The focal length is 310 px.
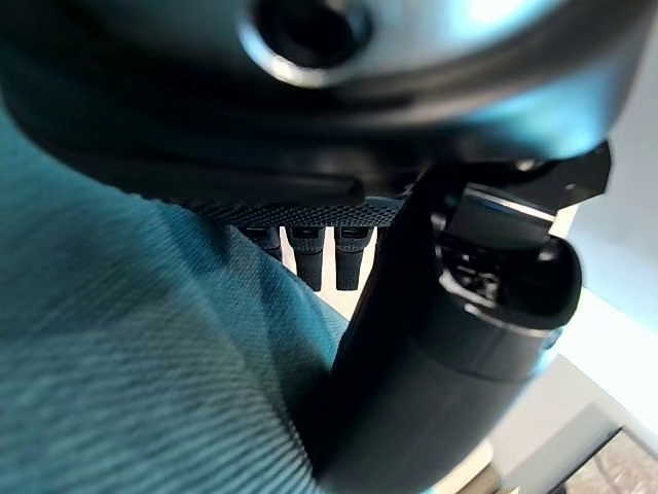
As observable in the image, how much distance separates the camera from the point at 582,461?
2.715ft

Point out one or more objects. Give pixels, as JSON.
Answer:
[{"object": "cloth", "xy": [135, 351]}]

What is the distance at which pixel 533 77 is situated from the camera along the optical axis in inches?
1.71

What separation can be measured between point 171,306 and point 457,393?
0.197 feet

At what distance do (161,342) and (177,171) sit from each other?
1.23 inches

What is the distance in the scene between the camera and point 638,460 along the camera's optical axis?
0.794 meters

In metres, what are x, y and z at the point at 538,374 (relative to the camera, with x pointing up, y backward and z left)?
(-0.022, -0.060, -0.038)

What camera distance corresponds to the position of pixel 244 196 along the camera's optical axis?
0.060 metres

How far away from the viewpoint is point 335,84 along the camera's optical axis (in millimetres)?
45

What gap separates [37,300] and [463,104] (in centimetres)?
6.8

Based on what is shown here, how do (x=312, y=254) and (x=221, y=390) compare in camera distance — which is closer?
(x=221, y=390)

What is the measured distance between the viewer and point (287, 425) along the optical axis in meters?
0.069

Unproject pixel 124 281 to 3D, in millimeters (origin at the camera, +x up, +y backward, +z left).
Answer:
(-4, -60, 42)

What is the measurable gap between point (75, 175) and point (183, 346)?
0.135 ft

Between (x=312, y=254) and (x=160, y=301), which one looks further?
(x=312, y=254)

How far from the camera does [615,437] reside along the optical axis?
2.751 feet

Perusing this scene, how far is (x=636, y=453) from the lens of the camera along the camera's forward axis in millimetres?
806

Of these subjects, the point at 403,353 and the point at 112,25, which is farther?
the point at 403,353
